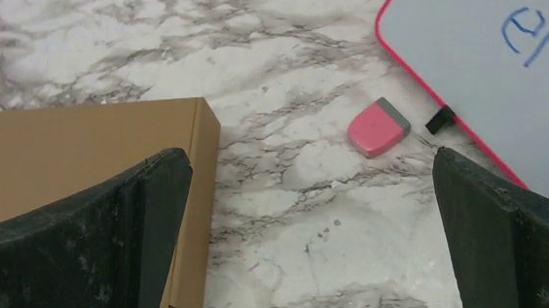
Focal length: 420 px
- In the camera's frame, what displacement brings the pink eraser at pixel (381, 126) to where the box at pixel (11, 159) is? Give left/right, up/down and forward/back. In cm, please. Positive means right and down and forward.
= (-33.8, +2.9, -3.1)
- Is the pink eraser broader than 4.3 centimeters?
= yes
